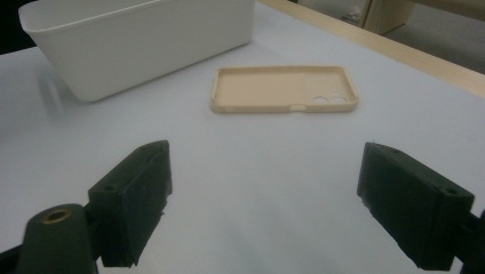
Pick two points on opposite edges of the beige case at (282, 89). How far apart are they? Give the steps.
Real span ≈ 16.7 cm
Endpoints: (214, 90), (353, 88)
Span in pixels = √((353 - 214)² + (90 - 88)²) = 139 px
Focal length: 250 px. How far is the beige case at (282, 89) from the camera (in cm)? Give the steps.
Depth = focal length · real span / span in pixels = 250 · 16.7 / 139 = 30.0 cm
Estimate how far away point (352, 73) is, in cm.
32.3
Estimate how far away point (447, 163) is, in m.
0.22
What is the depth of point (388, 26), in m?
1.79
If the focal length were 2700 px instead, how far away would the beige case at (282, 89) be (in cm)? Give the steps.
Depth = focal length · real span / span in pixels = 2700 · 16.7 / 139 = 324.4 cm
